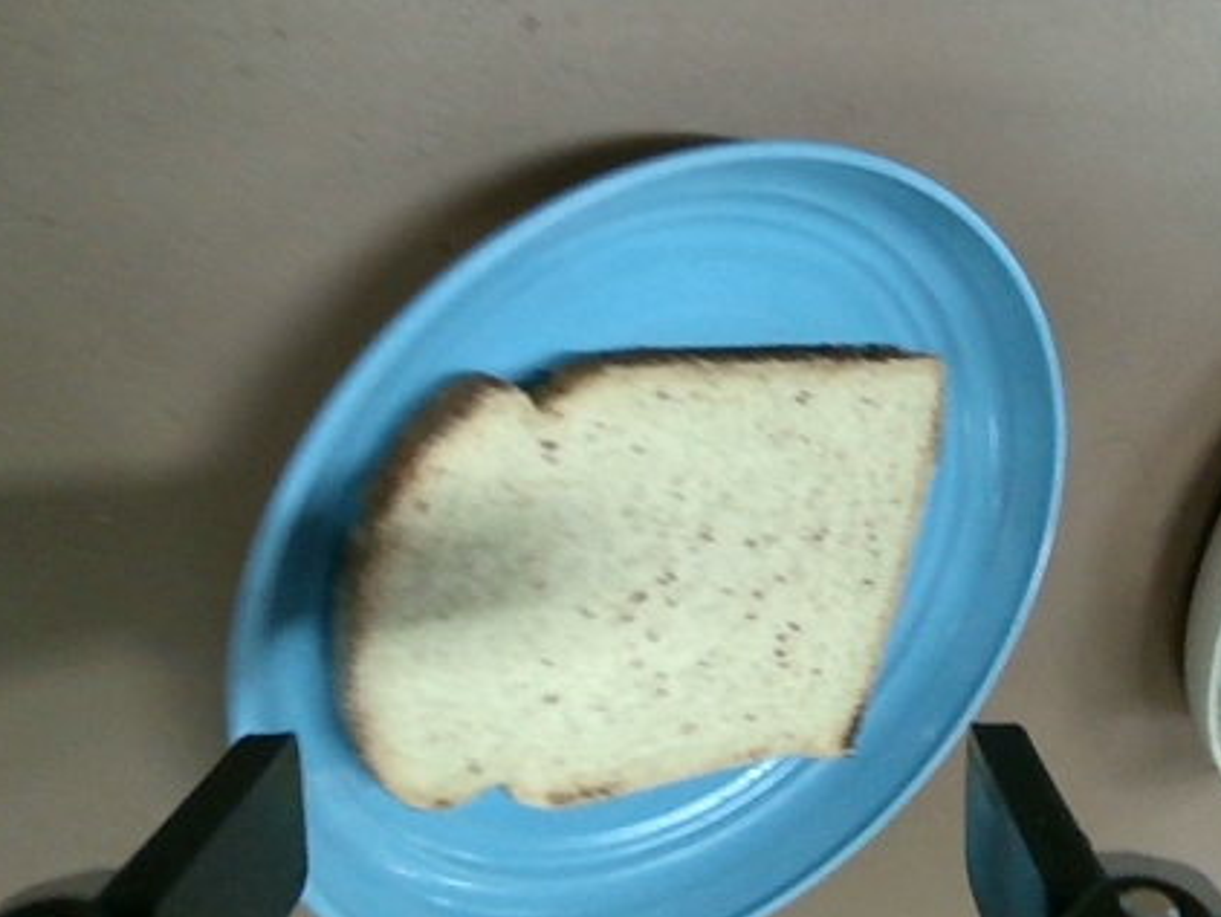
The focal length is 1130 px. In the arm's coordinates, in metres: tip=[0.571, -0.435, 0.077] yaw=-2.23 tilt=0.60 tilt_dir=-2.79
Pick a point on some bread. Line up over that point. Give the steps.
Bread: at (623, 577)
Going straight down, the gripper lands at: (482, 538)
Gap right in the image ≈ 0.029 m
Gap up in the image ≈ -0.019 m
Image right, in the arm's axes = (cos(yaw), sin(yaw)) = (cos(-2.23), sin(-2.23)) = (-0.612, -0.790)
Image up, in the arm's axes = (-sin(yaw), cos(yaw)) = (0.790, -0.612)
Move = gap right × image right + gap up × image up = 0.029 × (-0.612, -0.790) + (-0.019) × (0.790, -0.612) = (-0.033, -0.011) m
Target = tip + move = (0.571, -0.435) + (-0.033, -0.011) = (0.538, -0.446) m
Length of the move = √((-0.033)² + (-0.011)²) = 0.035 m
Lined up to begin with (within 0.02 m)? 0.035 ≥ 0.02, so no
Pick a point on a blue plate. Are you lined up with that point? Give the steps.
Blue plate: at (776, 244)
Going straight down, the gripper lands at: (482, 538)
Gap right in the image ≈ 0.077 m
Gap up in the image ≈ 0.043 m
Image right, in the arm's axes = (cos(yaw), sin(yaw)) = (cos(-2.23), sin(-2.23)) = (-0.612, -0.790)
Image up, in the arm's axes = (-sin(yaw), cos(yaw)) = (0.790, -0.612)
Move = gap right × image right + gap up × image up = 0.077 × (-0.612, -0.790) + 0.043 × (0.790, -0.612) = (-0.013, -0.087) m
Target = tip + move = (0.571, -0.435) + (-0.013, -0.087) = (0.558, -0.522) m
Length of the move = √((-0.013)² + (-0.087)²) = 0.088 m
Lined up (within 0.02 m)? 0.088 ≥ 0.02, so no
